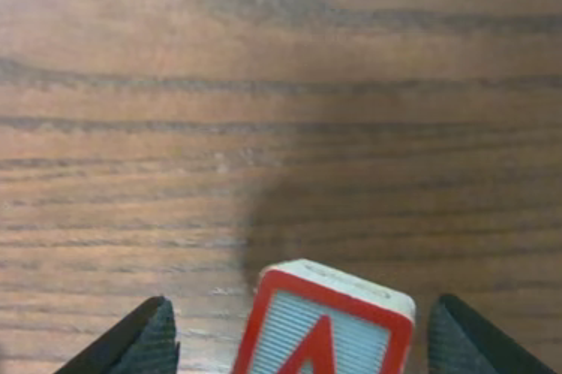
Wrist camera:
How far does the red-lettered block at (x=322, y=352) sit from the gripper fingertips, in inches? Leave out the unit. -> 0.4
